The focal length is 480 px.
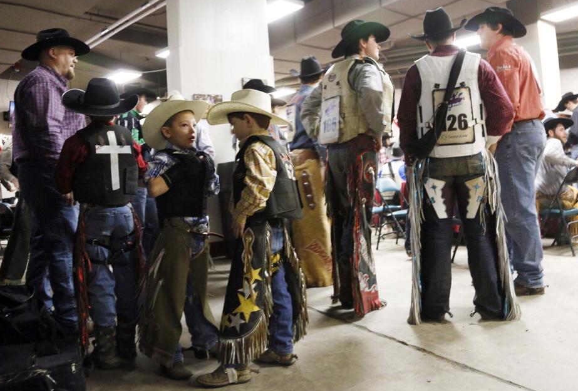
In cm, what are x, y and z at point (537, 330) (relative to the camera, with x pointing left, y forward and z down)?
(-130, 252, 71)

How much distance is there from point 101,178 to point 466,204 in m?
1.97

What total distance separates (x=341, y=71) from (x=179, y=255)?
163 centimetres

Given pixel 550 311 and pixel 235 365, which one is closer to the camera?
pixel 235 365

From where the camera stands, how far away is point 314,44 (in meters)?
9.44

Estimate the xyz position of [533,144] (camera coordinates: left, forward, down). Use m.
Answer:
(-1.62, 3.19, -0.34)

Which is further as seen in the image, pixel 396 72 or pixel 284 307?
pixel 396 72

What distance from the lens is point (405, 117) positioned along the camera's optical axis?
2.85m

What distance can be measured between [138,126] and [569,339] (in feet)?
11.1

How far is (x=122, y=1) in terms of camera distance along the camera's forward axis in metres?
7.97

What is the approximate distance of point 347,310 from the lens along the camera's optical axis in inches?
124

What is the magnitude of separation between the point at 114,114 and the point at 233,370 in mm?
1351

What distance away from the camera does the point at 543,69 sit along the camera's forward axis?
835cm

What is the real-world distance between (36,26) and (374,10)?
206 inches

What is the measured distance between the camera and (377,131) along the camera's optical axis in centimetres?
292

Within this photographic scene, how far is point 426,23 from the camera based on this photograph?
2801 millimetres

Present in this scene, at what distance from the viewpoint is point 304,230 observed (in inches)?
152

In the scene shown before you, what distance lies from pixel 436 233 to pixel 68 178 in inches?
78.2

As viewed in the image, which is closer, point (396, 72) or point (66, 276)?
point (66, 276)

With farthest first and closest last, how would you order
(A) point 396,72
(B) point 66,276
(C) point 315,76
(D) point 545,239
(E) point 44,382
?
(A) point 396,72 > (D) point 545,239 > (C) point 315,76 > (B) point 66,276 > (E) point 44,382

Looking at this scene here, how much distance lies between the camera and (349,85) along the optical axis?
308 centimetres

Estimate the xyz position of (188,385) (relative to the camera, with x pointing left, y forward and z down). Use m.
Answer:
(0.44, 2.12, 0.84)

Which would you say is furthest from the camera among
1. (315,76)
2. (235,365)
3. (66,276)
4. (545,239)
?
(545,239)
